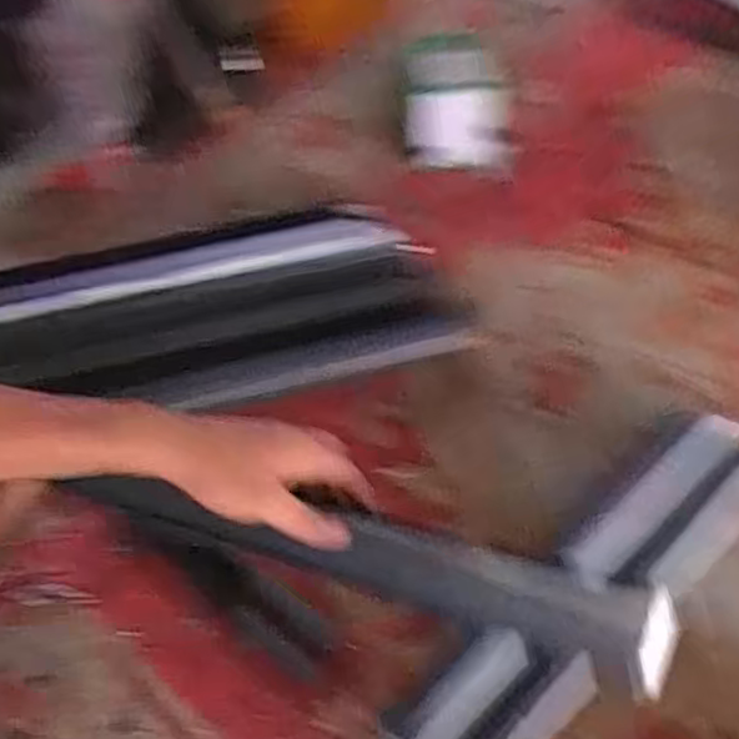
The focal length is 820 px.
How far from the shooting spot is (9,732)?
653 millimetres

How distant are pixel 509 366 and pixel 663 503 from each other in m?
0.22

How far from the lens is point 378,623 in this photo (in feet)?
2.41

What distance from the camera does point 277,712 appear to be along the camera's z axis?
2.281 feet

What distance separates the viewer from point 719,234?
1047 mm

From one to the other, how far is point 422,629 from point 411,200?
1.959 ft

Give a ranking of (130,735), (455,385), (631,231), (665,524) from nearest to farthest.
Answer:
(130,735) → (665,524) → (455,385) → (631,231)

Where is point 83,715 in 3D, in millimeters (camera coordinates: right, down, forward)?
(-248, 299, 675)

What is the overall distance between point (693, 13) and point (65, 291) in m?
1.08

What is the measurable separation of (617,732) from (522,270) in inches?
20.11

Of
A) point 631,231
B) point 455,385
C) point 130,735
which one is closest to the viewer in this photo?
point 130,735

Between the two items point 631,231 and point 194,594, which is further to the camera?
point 631,231

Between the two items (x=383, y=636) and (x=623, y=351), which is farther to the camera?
(x=623, y=351)

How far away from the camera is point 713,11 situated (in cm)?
138.8

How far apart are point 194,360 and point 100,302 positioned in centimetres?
11.7

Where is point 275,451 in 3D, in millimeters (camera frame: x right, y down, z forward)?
(-60, 52, 513)

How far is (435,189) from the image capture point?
1.10m

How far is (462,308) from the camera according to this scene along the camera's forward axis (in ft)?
3.06

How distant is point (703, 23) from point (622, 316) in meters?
0.66

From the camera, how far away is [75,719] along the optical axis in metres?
0.67

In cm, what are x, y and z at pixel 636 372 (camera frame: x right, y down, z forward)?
(29.2, 0.6, 92.6)

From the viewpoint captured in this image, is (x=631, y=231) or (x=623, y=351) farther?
(x=631, y=231)

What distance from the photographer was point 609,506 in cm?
78.4
